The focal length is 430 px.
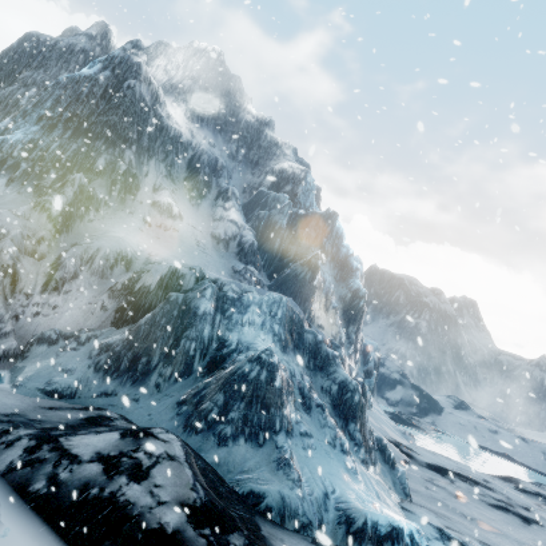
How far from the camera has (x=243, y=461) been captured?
11101mm

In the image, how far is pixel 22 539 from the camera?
636 centimetres

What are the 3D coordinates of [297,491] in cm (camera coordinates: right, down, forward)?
(52, 499, 1044)

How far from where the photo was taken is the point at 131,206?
25.0 m

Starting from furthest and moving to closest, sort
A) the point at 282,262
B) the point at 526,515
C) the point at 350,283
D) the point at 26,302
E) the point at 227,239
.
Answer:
the point at 350,283 > the point at 282,262 > the point at 227,239 > the point at 526,515 > the point at 26,302

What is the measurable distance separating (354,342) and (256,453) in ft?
75.5

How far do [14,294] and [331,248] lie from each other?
2469 cm

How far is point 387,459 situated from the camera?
1635 centimetres

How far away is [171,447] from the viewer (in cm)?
857

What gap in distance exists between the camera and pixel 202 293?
607 inches

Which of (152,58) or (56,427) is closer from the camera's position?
(56,427)

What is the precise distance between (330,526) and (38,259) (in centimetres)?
1302

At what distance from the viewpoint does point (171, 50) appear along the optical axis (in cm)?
4086

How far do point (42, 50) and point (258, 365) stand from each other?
3690 centimetres

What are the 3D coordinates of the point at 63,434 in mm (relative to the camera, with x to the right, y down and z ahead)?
(-4195, 3182, 8615)

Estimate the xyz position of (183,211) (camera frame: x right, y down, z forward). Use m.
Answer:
(-6.10, -4.25, 28.37)

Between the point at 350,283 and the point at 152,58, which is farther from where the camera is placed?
the point at 152,58

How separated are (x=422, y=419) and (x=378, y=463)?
4505 cm

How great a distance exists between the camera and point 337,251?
35.3 metres

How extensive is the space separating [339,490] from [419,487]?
8336 mm

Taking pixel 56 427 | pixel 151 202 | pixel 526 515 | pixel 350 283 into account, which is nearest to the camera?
pixel 56 427

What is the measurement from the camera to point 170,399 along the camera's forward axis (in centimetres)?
1268

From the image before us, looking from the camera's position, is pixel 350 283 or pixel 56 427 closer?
pixel 56 427
